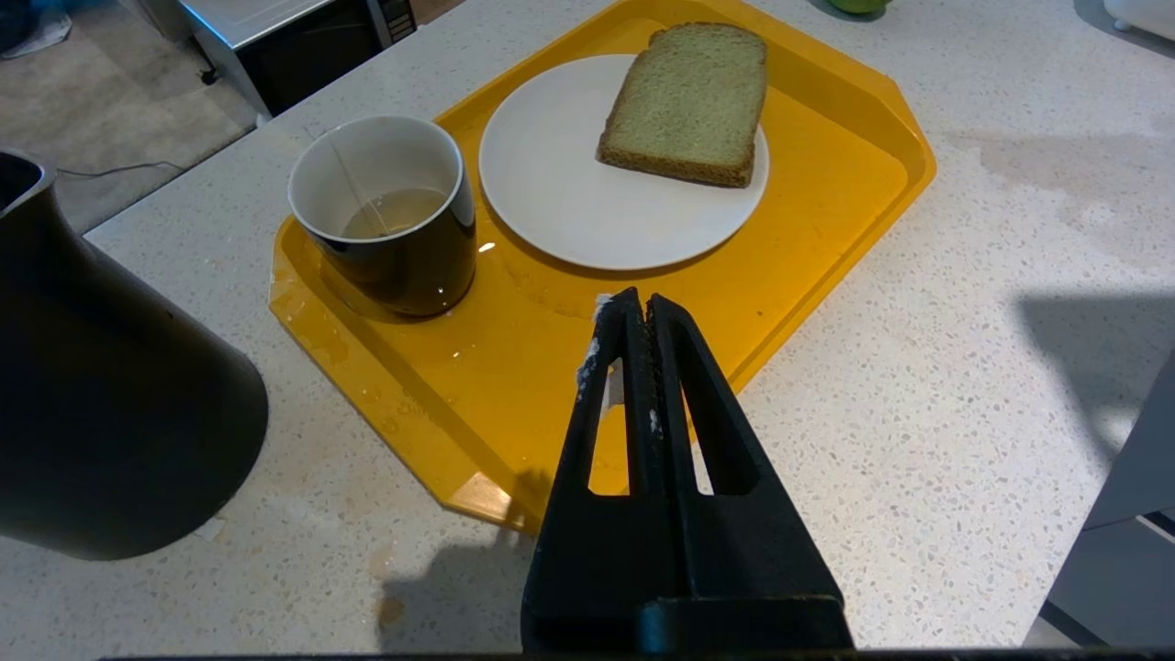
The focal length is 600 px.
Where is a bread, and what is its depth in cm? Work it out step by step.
Location: (688, 100)
Opposite edges: (621, 86), (762, 112)
Size in the image = √((762 − 621)² + (112 − 86)²) = 143 px
Physical size ≈ 10.2 cm
Distance from the camera = focal length × physical size / size in the image = 600 × 10.2 / 143 = 42.8 cm
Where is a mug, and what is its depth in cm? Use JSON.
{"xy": [385, 216], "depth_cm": 36.0}
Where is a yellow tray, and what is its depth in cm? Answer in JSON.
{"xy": [826, 173], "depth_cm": 43.3}
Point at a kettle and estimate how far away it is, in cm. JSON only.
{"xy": [102, 385], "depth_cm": 24.2}
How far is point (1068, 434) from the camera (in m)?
0.337
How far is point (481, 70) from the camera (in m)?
0.494
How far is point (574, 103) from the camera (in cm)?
45.2
